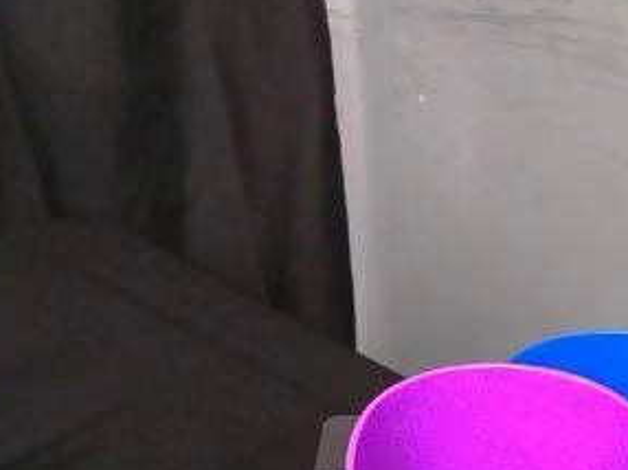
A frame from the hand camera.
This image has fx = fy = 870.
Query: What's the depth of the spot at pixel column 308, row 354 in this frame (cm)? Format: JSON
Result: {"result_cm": 58.7}
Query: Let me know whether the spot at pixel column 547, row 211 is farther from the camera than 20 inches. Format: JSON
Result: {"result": true}
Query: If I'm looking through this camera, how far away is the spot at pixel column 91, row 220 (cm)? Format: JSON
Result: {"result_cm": 85.9}
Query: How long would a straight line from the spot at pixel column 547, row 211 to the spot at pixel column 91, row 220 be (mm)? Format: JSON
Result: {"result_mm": 433}
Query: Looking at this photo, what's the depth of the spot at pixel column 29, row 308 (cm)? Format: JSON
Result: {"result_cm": 70.3}
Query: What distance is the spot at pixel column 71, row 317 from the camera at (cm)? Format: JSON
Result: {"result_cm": 68.3}
